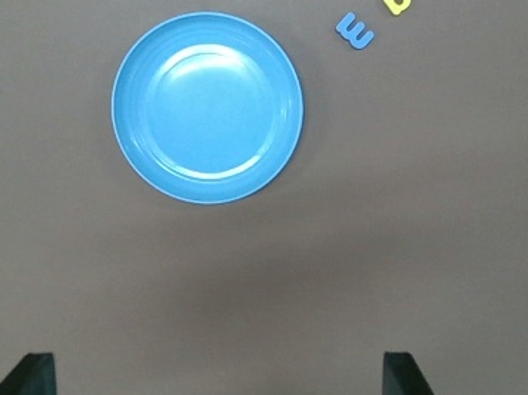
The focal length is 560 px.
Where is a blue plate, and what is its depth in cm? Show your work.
Pixel: (205, 92)
Endpoints: (139, 40), (274, 175)
Size in the image = √((274 - 139)² + (175 - 40)²) = 191 px
Actual size ≈ 19.7 cm
Depth = focal length · actual size / size in the image = 560 · 19.7 / 191 = 57.8 cm
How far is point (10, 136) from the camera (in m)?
0.60
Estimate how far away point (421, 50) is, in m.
0.59
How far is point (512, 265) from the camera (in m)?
0.62
